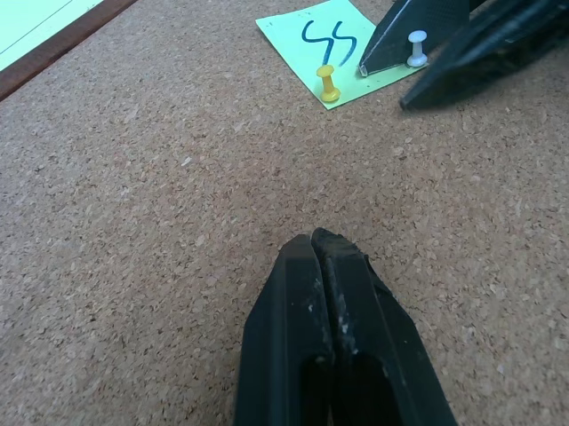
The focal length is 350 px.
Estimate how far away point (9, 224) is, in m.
0.122
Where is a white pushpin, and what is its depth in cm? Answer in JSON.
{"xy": [418, 59], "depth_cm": 14.7}
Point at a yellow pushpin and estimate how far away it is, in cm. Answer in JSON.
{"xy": [331, 93], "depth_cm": 14.0}
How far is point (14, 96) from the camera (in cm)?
16.6
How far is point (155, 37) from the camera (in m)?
0.185
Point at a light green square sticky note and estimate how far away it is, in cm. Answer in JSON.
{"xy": [331, 26], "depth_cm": 17.5}
